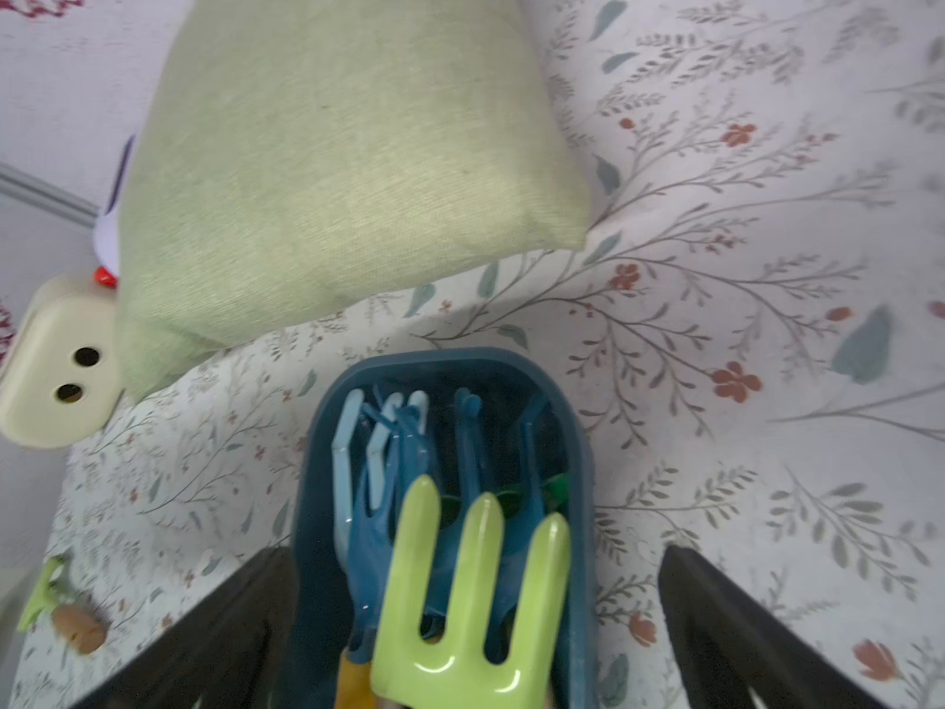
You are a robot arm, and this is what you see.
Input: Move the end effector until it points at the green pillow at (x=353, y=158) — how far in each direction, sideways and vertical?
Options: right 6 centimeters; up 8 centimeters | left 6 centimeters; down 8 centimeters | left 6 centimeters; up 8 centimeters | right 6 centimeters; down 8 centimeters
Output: left 6 centimeters; up 8 centimeters
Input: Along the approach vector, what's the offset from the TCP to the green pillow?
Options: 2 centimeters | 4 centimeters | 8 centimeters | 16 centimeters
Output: 16 centimeters
